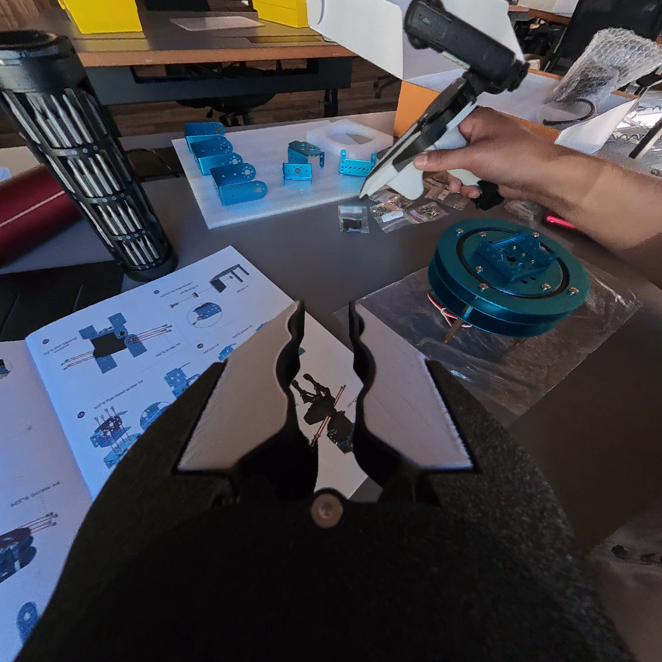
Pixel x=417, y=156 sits 31.4 centimeters from the camera.
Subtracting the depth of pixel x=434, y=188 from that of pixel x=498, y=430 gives -37.4 centimeters.
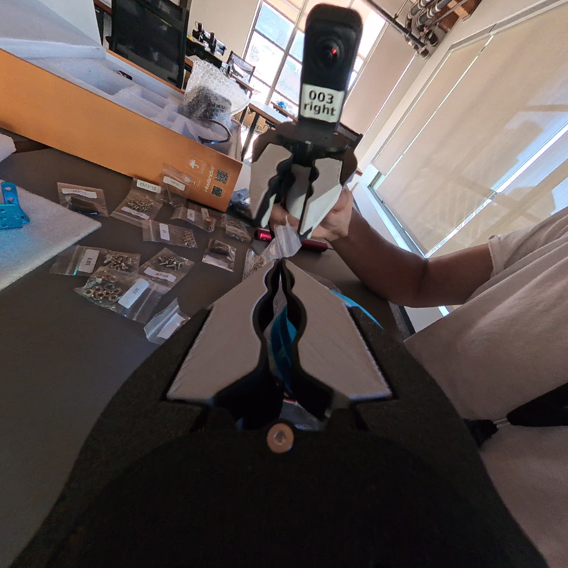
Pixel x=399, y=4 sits 412.5 centimeters from the camera.
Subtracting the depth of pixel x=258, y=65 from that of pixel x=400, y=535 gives -480.8 centimeters.
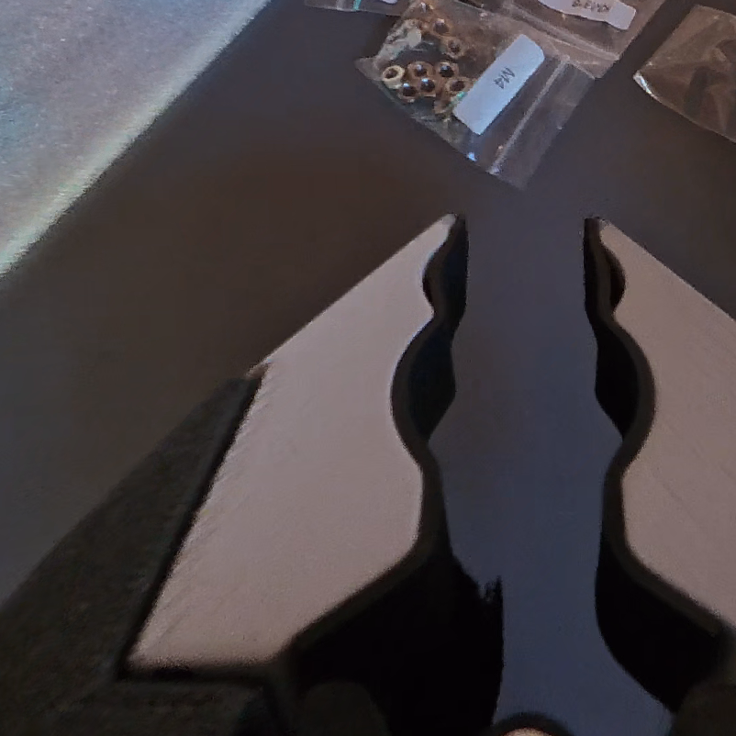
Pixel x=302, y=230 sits 19.6 centimeters from the camera.
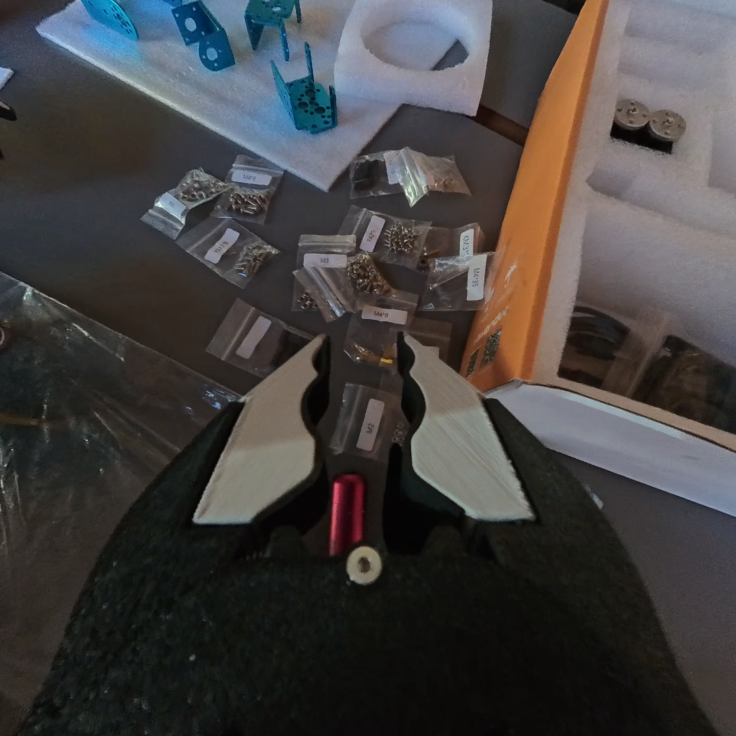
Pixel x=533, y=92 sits 26.7 centimeters from the camera.
